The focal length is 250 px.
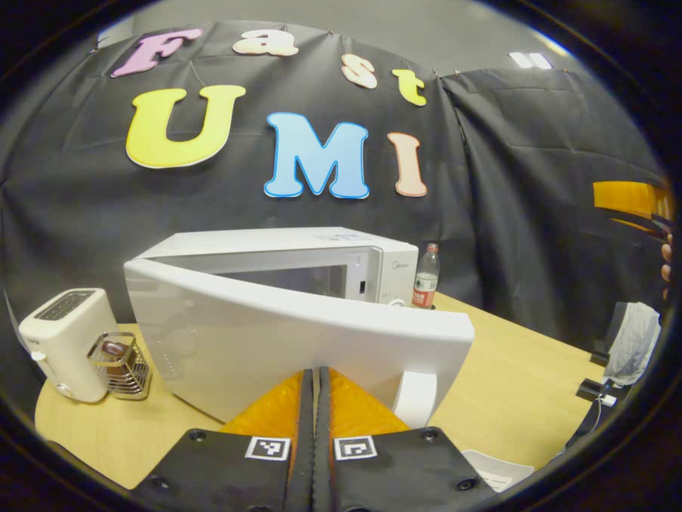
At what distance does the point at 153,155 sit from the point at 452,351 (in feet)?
2.43

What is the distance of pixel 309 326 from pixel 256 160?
0.64 metres

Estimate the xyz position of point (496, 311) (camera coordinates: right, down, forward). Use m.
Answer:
(0.735, 0.283, 0.933)

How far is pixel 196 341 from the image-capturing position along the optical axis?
0.576ft

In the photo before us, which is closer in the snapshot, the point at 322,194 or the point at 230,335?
the point at 230,335

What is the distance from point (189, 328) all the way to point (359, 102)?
983 millimetres

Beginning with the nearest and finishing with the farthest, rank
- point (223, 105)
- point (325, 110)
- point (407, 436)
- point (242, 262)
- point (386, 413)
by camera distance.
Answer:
1. point (407, 436)
2. point (386, 413)
3. point (242, 262)
4. point (223, 105)
5. point (325, 110)

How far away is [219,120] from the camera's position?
1.721ft

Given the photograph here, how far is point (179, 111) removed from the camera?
0.45 metres

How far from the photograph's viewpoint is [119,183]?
0.40 metres

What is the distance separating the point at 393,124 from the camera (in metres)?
0.86

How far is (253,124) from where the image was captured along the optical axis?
587 mm

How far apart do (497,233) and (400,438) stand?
1.10 m

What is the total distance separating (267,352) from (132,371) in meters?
0.33

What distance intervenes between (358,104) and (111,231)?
96.2cm

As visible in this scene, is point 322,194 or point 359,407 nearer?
point 359,407

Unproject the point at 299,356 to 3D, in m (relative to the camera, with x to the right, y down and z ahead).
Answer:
(-0.027, 0.077, 0.148)

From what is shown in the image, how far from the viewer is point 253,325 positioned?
0.15m

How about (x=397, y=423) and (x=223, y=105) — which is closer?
(x=397, y=423)

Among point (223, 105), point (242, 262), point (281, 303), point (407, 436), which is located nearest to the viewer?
point (407, 436)

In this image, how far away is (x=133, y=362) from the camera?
259 millimetres

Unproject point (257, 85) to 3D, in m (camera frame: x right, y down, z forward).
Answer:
(-0.243, -0.624, 0.555)

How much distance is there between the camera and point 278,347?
151 millimetres
